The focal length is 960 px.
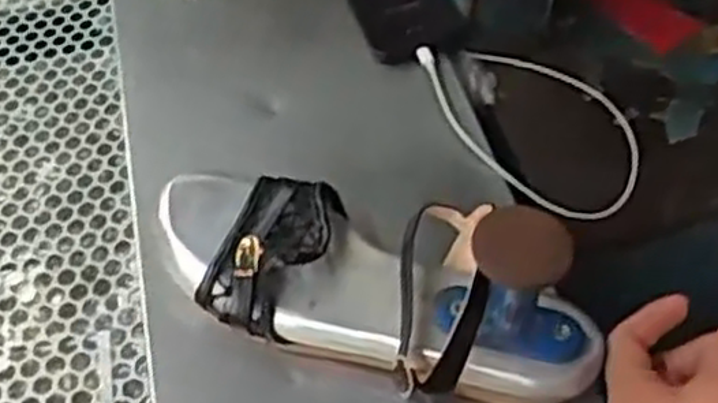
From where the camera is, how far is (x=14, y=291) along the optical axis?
0.60 m

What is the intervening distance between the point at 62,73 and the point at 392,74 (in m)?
0.26

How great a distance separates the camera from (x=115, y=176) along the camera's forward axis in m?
0.64

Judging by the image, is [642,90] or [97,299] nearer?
[97,299]

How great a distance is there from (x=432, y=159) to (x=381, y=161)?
34 millimetres

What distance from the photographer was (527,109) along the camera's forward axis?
2.256 feet

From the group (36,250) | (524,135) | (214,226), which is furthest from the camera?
(524,135)

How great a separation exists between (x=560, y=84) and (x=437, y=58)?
87mm

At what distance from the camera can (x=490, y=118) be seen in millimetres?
688

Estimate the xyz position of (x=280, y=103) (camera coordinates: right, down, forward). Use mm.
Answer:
(-54, -68, 659)

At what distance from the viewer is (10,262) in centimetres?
61.1

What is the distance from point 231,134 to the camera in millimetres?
658

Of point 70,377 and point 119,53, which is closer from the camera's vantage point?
point 70,377

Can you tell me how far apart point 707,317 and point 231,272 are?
39.6cm

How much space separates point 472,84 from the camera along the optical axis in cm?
69.3

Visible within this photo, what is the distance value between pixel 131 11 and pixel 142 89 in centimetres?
8.4

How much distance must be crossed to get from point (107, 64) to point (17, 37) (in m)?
0.09

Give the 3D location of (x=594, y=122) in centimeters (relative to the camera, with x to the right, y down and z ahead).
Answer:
(16.4, -5.6, 68.2)

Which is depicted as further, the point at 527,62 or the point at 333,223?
the point at 527,62

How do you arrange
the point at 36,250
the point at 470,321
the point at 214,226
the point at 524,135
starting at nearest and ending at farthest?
the point at 470,321 → the point at 214,226 → the point at 36,250 → the point at 524,135

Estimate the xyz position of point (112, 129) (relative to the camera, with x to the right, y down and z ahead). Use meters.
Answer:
(-0.177, -0.052, 0.674)

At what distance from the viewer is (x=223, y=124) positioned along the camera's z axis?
65.7 centimetres

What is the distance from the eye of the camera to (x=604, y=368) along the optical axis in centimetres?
51.1
